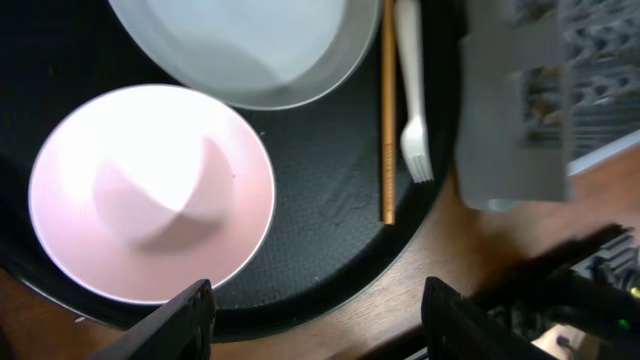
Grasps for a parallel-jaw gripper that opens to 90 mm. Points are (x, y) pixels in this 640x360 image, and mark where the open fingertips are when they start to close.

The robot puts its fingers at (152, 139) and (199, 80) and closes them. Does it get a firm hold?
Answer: No

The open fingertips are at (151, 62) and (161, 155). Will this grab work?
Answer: Yes

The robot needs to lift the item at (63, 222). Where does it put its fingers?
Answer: [[25, 210], [115, 196]]

